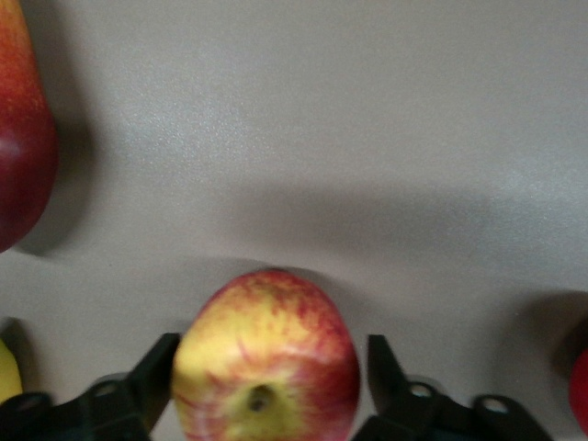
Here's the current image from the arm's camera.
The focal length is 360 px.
Query: Between the apple at pixel (267,368) and the mango at pixel (18,138), which has the smaller pixel column number, counting from the image's left edge: the mango at pixel (18,138) or the apple at pixel (267,368)?
a) the apple
b) the mango
Result: b) the mango
Query: Moving the mango at pixel (18,138) which way, left or right, would make it less off-centre in the picture?
a) left
b) right
Result: b) right
